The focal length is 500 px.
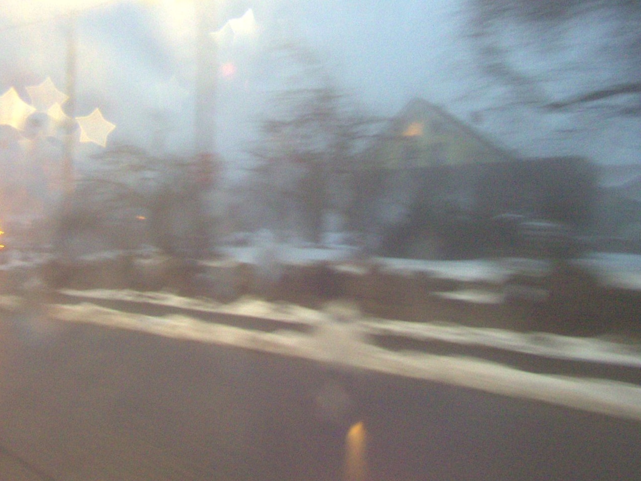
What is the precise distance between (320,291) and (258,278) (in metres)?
1.35

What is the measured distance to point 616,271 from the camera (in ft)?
20.2

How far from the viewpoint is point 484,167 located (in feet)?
57.5

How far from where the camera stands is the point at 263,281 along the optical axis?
8.62 metres

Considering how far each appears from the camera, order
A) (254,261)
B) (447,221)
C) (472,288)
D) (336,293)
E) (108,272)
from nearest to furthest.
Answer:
(472,288) → (336,293) → (254,261) → (108,272) → (447,221)

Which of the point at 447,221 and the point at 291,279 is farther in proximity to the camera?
the point at 447,221

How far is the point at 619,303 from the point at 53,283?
437 inches

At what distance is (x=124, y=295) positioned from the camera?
10.2 m

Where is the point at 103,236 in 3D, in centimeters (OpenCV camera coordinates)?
(-619, -9, 1366)

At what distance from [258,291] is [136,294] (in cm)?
321

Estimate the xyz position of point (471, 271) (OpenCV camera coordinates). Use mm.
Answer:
(2093, 421, 7453)

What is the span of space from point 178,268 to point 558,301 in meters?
6.61

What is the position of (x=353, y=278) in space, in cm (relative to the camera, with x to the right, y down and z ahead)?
(49, 57, 804)

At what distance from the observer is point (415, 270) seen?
725 centimetres

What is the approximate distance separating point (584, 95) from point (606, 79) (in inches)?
26.8

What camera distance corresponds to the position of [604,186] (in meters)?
14.1

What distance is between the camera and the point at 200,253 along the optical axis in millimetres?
9235

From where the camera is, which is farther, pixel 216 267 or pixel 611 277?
pixel 216 267

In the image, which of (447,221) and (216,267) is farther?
(447,221)

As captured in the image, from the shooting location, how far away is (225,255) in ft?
34.7

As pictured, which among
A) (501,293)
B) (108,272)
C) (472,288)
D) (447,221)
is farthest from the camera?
(447,221)

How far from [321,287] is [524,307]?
2952 millimetres

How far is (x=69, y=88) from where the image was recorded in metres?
1.87
